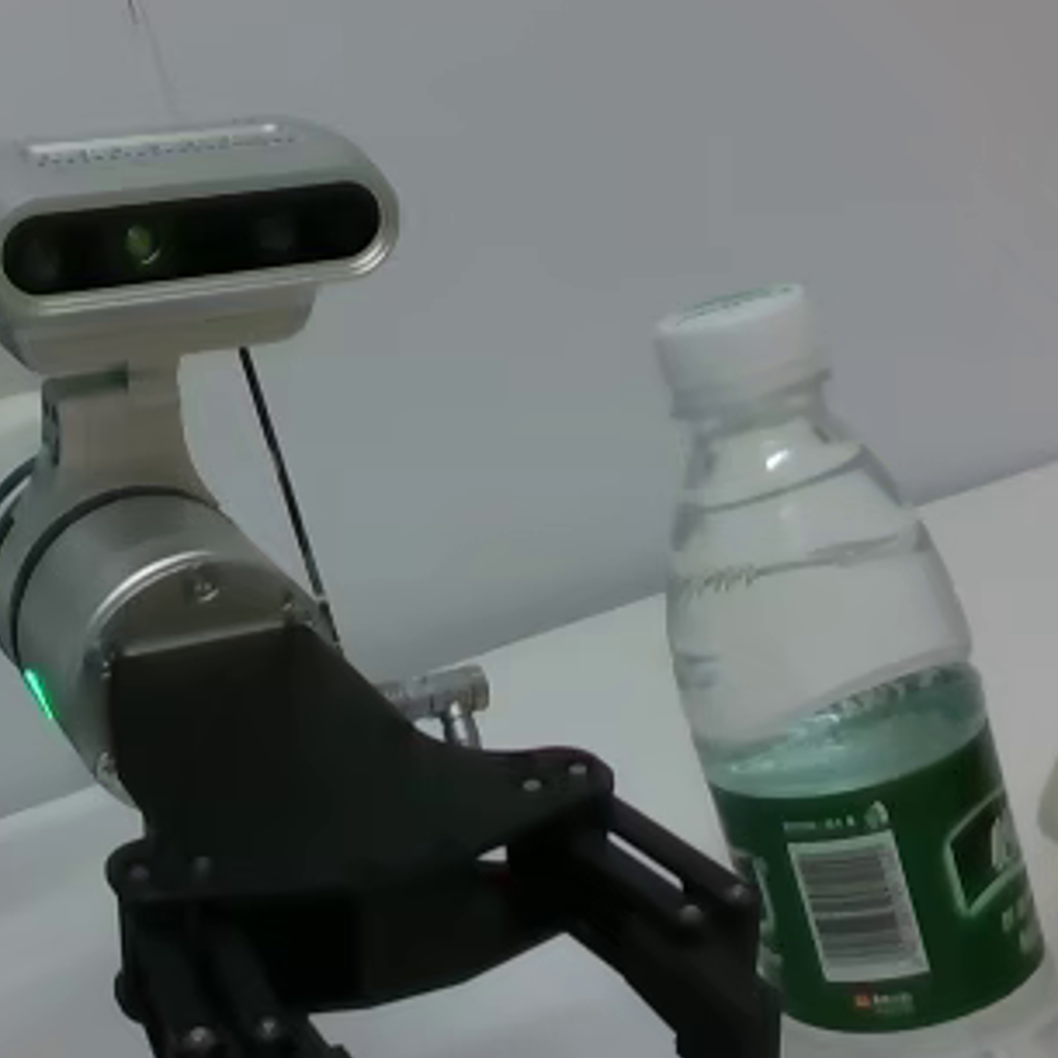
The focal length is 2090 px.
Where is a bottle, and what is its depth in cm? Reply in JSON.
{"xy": [848, 768], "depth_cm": 42.0}
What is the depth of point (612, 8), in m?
0.848
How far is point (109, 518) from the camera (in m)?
0.468
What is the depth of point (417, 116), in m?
0.851
